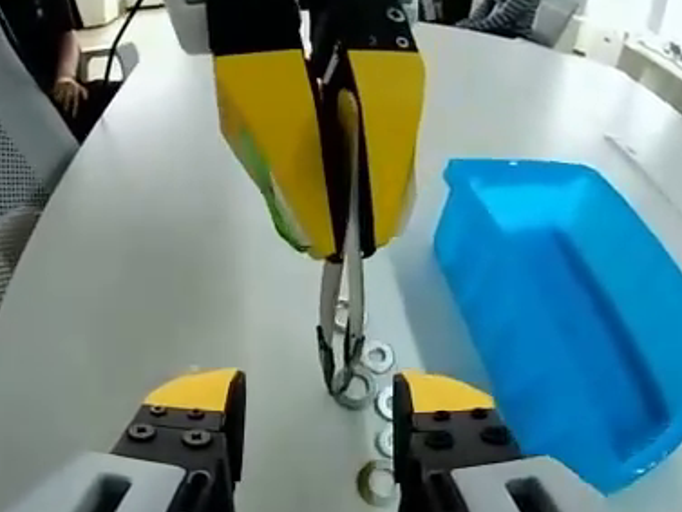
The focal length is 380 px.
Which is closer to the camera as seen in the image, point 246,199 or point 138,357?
point 138,357

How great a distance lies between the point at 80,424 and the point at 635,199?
0.452m

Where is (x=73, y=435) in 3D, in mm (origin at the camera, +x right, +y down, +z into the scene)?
(-105, 78, 115)

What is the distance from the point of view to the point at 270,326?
0.170m

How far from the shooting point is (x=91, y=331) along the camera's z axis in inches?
5.86

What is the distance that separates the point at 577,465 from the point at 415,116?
12.9cm

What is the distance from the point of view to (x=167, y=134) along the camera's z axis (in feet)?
0.878

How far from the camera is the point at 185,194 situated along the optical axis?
0.732 ft

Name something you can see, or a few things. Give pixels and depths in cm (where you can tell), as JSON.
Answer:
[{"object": "tweezers", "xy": [346, 284]}, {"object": "washers", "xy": [382, 444], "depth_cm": 13.8}]

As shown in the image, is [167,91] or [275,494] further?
[167,91]

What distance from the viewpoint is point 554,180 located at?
0.208 metres

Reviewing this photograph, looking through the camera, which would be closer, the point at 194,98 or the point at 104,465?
the point at 104,465

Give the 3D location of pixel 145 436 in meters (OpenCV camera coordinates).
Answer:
(-0.043, 0.042, 0.071)

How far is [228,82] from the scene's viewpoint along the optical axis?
0.073 metres

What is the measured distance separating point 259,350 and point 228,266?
5.1 centimetres

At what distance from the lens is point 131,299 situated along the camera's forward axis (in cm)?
16.6

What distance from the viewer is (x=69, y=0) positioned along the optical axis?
2.312 ft

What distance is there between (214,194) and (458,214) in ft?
0.477
